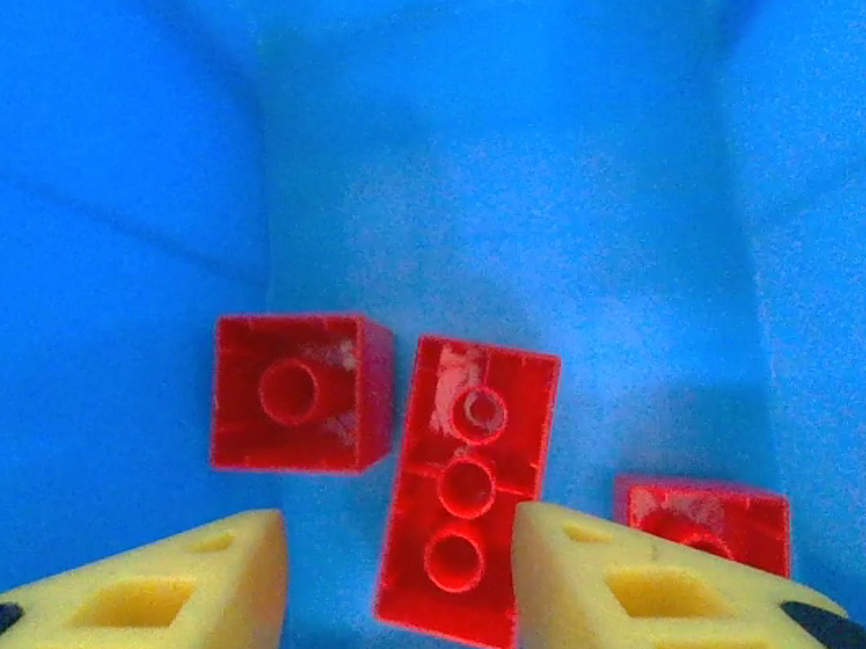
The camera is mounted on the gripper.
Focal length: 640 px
If the image were rotated 180 degrees, which side of the red lego at (x=737, y=522) would the red studded plastic brick at (x=480, y=400) be on, left or right?
A. right
B. left
-> A
Splitting the image with a vertical line between the red lego at (x=737, y=522) and the red studded plastic brick at (x=480, y=400), is the red studded plastic brick at (x=480, y=400) in the left or right part?
A. left
B. right
-> A
